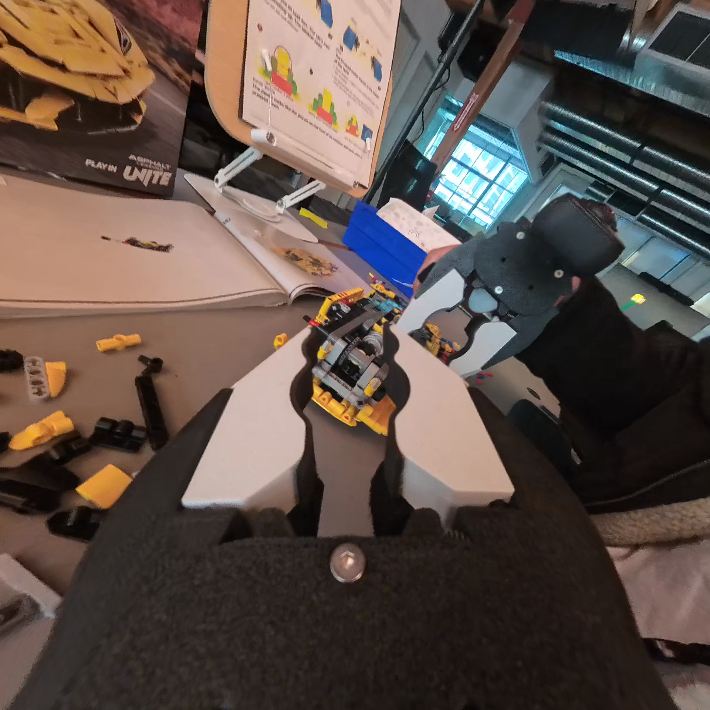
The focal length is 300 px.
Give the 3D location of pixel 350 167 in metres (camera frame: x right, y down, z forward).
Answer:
(-0.008, -0.345, 0.548)

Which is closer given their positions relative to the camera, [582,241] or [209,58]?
[582,241]

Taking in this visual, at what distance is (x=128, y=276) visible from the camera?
258mm

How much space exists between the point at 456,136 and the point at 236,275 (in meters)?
4.860

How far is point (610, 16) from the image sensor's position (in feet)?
2.031

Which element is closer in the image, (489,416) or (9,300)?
(489,416)

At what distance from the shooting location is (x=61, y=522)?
12.8 cm

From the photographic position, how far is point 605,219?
0.492 ft

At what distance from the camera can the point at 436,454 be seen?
2.86 inches

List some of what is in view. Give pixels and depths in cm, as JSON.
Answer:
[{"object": "open instruction book", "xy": [134, 265], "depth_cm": 27.2}, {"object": "grey table", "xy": [215, 368], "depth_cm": 23.9}, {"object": "set box", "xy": [88, 96], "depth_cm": 29.6}, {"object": "blue bin", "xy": [380, 249], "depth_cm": 69.9}, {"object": "chassis", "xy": [351, 365], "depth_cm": 24.3}]

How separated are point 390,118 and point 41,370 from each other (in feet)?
19.217

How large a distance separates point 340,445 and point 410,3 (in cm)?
550.8

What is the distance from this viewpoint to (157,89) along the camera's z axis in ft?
1.098

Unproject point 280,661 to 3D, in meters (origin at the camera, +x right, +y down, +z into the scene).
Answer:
(-0.010, 0.041, 0.040)

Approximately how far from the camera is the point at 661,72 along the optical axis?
2.434 m

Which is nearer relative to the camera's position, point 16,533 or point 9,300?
point 16,533

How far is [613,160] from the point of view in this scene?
4.749 meters

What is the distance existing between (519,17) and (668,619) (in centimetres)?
536.0
